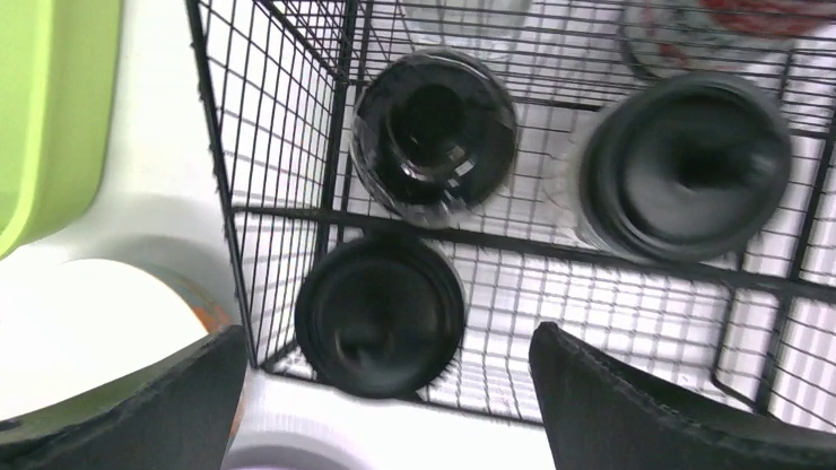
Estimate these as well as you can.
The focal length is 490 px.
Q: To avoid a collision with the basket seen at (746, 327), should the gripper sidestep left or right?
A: Left
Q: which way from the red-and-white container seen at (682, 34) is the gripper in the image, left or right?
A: Left
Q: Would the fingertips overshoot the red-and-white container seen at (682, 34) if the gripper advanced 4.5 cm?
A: No
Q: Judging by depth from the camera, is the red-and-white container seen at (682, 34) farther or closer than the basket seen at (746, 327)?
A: Closer
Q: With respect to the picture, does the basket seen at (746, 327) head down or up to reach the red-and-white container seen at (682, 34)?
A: Up
